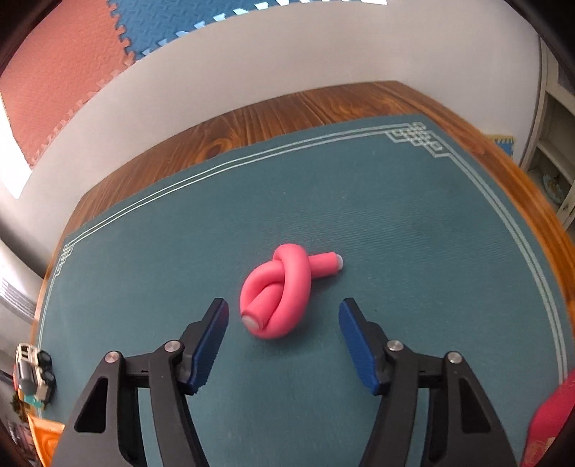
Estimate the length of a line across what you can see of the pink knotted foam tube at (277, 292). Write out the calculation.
True size ≈ 5.8 cm
Edges: (248, 330), (308, 254)
Apparent size = √((308 − 248)² + (330 − 254)²) = 97 px
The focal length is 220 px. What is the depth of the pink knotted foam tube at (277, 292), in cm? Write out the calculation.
Depth = focal length × true size / apparent size = 220 × 5.8 / 97 = 13.2 cm
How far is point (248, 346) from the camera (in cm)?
13.7
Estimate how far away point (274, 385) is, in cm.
11.8
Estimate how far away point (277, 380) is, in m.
0.120
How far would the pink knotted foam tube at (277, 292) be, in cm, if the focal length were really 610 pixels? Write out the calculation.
Depth = focal length × true size / apparent size = 610 × 5.8 / 97 = 36.5 cm
